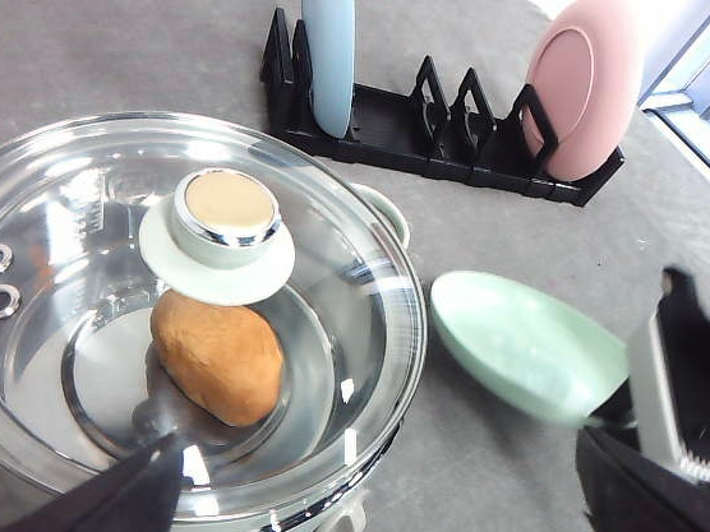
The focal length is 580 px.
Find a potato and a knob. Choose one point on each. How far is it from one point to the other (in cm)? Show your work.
Potato: at (217, 356), depth ≈ 32.2 cm
Knob: at (226, 211), depth ≈ 25.8 cm
Difference in the image plane ≈ 7.4 cm
Depth difference = 32.2 - 25.8 = 6.4 cm
Total distance = √(difference in the image plane² + depth difference²) = √(7.4² + 6.4²) = 9.8 cm
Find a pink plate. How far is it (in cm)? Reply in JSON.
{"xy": [584, 83], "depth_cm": 61.6}
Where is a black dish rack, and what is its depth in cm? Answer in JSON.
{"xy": [411, 128], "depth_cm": 69.0}
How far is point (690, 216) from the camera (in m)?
0.84
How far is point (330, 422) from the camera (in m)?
0.38
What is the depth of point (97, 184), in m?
0.34
